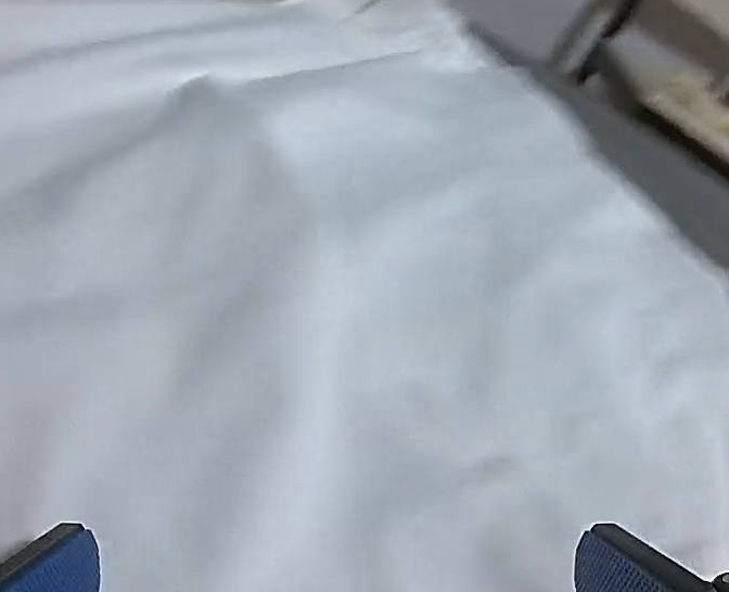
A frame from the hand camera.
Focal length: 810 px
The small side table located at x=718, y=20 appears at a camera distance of 179.4 centimetres.
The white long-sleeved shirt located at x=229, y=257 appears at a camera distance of 24.7 centimetres.
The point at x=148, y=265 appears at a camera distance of 22.8 centimetres.
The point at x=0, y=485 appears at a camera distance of 15.5 centimetres.
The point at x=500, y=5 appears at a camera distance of 188.1 centimetres.
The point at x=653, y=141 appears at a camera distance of 73.9 centimetres.
